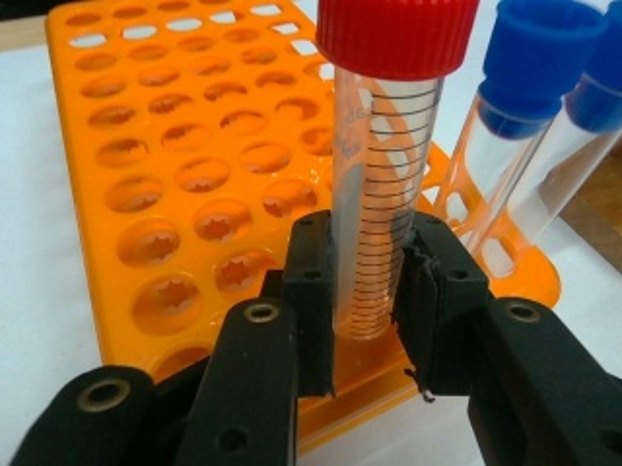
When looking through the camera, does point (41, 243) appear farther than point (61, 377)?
Yes

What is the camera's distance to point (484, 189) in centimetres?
8.8

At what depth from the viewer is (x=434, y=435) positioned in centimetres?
13.7

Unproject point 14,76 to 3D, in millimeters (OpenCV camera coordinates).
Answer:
(-184, -97, 267)

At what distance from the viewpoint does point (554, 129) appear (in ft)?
0.280

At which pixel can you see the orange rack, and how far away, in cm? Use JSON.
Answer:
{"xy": [197, 185], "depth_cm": 14.6}

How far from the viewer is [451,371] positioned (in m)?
0.079

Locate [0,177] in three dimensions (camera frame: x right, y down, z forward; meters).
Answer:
(-0.151, -0.027, 0.211)

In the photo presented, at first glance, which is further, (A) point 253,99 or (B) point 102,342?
(A) point 253,99

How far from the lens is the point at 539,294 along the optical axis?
0.378ft

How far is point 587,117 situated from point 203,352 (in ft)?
0.326

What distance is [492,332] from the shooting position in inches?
2.65

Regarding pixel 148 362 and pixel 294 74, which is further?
pixel 294 74

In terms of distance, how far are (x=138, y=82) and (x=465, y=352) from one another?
168mm

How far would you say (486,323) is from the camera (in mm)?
70

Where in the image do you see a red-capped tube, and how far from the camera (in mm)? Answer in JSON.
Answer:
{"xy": [385, 164], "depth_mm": 62}

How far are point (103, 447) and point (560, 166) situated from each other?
9.6 cm

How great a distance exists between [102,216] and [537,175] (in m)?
0.122

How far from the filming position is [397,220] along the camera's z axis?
0.234 ft
